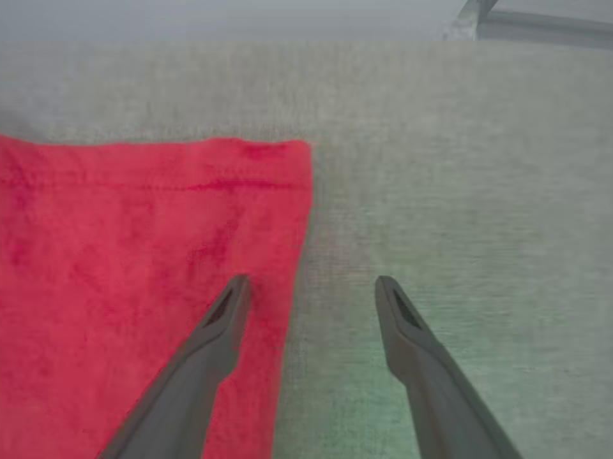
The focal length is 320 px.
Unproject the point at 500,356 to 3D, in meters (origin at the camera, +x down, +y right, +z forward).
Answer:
(0.056, 0.086, 0.138)

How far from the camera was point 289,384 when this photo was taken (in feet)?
0.440

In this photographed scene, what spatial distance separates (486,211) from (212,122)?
5.27 inches

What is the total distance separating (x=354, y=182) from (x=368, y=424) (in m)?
0.106

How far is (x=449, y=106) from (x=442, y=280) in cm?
8.4

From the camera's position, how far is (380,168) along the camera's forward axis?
0.486ft

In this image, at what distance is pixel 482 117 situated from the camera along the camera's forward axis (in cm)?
15.2

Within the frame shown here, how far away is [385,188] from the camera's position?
14.7 centimetres

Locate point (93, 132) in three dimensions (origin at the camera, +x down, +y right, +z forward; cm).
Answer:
(-4.5, -9.8, 14.4)

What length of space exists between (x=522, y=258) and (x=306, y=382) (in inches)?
4.41

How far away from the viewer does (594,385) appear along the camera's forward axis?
14.0cm

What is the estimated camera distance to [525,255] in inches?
5.66

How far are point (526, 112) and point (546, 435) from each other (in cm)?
15.1

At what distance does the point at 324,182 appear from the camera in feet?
0.475

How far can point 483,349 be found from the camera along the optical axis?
0.455ft

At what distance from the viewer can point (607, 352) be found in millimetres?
142

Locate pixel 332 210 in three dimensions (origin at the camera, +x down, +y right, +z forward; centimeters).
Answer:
(-0.9, 1.1, 14.3)
